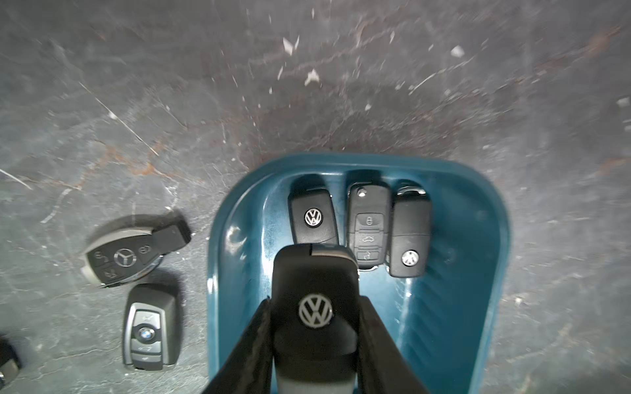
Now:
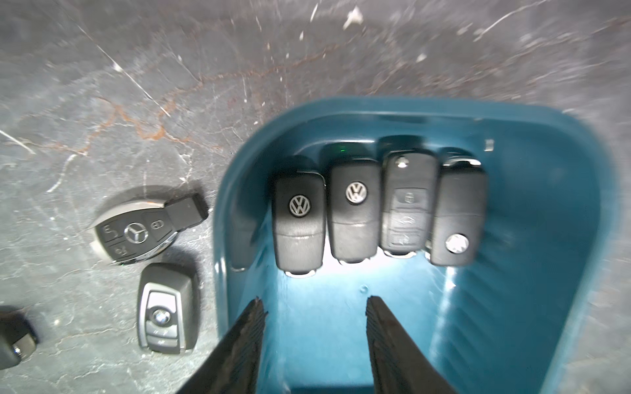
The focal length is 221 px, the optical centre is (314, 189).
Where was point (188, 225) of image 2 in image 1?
[173, 249]
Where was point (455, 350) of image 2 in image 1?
[414, 352]
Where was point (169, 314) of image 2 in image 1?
[153, 331]
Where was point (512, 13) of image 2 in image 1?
[435, 74]
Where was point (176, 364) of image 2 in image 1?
[158, 381]
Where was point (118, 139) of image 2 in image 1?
[111, 174]
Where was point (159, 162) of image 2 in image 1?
[148, 194]
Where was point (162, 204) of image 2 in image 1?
[149, 231]
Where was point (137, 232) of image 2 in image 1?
[126, 257]
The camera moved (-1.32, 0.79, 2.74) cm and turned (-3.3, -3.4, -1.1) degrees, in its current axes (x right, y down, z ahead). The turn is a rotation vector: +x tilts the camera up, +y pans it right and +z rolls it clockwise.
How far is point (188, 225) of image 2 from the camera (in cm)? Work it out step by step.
In image 1: (173, 249)
Lens distortion: small
With the camera's turn undone = (173, 249) rotated by (3.3, 3.4, 1.1) degrees = (192, 231)
Disparity in y = 231 - 225 = 6 px, too small to triangulate
Depth by eye ≈ 13.9 cm
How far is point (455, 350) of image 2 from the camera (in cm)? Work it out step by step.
In image 1: (414, 352)
Lens distortion: small, but non-square pixels can throw off triangulation
Depth by eye ≈ 16.8 cm
